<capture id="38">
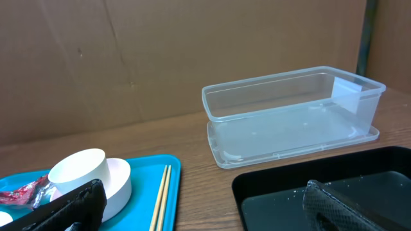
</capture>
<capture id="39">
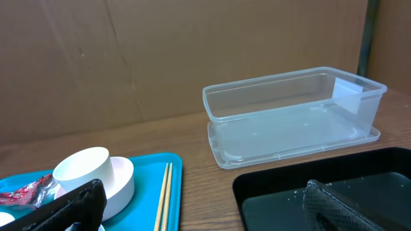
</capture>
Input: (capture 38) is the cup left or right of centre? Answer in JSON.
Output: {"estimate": "left"}
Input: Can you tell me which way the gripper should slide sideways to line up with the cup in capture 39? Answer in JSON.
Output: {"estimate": "left"}
